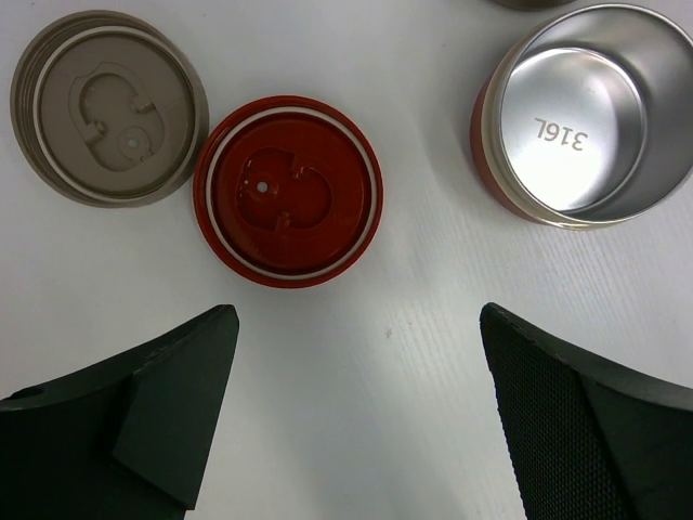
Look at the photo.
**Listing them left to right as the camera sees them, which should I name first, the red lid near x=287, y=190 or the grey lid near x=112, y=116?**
the grey lid

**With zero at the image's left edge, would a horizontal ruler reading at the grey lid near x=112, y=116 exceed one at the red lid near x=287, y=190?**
no

